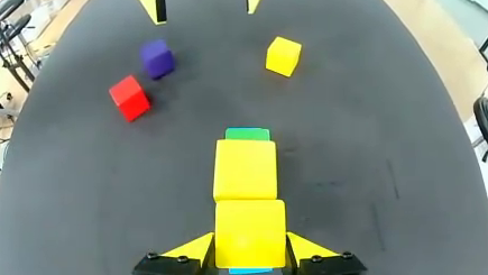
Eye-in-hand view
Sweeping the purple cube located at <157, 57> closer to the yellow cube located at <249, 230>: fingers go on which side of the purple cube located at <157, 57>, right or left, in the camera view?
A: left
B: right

A

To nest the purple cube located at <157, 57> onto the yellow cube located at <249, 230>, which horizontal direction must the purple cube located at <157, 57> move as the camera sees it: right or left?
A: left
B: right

B

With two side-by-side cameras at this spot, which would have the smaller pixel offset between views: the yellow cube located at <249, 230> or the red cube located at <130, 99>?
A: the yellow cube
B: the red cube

B

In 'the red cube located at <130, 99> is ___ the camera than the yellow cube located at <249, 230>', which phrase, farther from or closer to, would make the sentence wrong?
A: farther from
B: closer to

B

